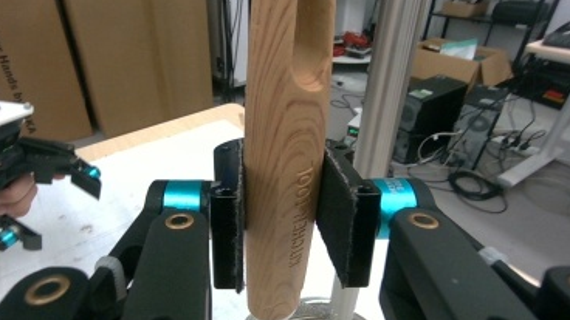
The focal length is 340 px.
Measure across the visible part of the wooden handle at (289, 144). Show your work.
Actual size ≈ 2.0 cm
Endpoints: (245, 142), (322, 147)
Size in pixels = sqrt((322 - 245)^2 + (147 - 142)^2) = 77 px
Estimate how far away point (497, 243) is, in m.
1.256
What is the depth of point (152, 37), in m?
1.839
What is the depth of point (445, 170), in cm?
164.0
